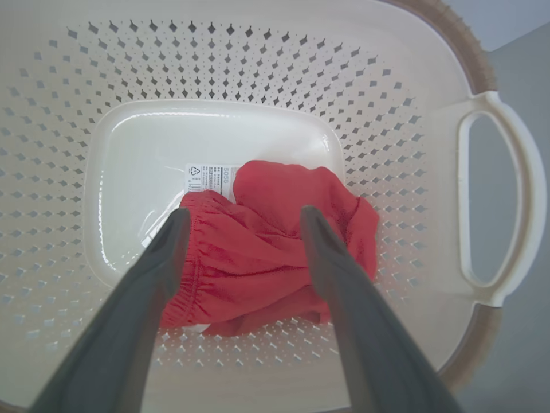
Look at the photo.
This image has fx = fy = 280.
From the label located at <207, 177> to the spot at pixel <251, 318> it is 14 cm.
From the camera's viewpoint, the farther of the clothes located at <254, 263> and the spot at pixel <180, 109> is the spot at pixel <180, 109>.
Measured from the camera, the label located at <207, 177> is 27 cm away.
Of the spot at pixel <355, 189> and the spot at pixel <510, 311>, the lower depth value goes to the spot at pixel <355, 189>.
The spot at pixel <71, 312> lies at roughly 20 cm from the camera.
